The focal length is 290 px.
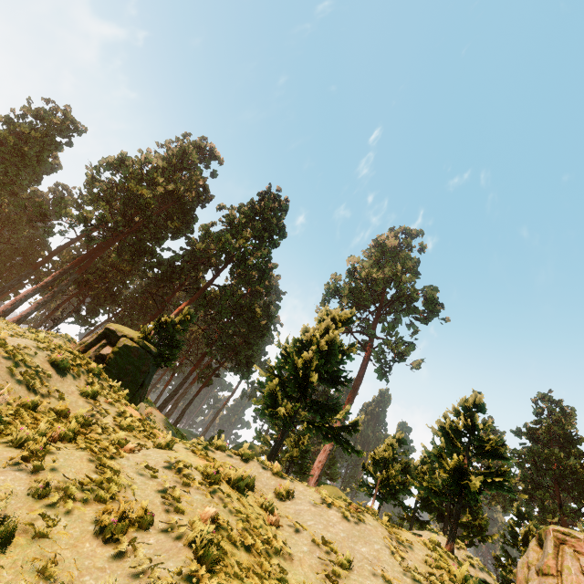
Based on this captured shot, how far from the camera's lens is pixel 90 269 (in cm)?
4362

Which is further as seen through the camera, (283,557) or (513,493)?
(513,493)

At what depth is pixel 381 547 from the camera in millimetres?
7875

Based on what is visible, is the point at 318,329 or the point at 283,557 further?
the point at 318,329

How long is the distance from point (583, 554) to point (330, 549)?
1634cm

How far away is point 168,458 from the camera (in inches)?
299

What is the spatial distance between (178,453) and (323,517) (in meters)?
4.60

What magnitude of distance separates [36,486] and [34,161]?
57663 millimetres

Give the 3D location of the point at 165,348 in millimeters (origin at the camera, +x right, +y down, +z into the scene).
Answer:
(-7933, 3522, 18328)

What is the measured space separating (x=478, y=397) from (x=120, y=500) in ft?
44.3

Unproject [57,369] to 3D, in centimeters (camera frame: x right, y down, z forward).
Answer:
(-792, 261, 988)

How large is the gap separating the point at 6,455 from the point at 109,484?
190 centimetres

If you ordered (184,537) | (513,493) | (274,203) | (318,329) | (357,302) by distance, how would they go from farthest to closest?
(357,302) → (274,203) → (318,329) → (513,493) → (184,537)

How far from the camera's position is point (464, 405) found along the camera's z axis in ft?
42.5

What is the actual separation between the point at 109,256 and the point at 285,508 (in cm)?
5157

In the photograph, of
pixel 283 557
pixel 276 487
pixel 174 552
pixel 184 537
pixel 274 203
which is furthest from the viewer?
pixel 274 203

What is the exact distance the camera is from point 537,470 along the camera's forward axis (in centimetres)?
3312

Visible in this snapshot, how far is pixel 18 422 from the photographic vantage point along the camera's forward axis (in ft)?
22.5

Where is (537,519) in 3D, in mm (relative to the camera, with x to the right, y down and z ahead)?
(24818, 22976, 29469)

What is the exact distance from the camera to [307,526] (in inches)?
307

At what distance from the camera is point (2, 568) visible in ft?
11.5

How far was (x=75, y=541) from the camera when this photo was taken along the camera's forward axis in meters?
4.30

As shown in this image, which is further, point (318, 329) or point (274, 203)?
point (274, 203)
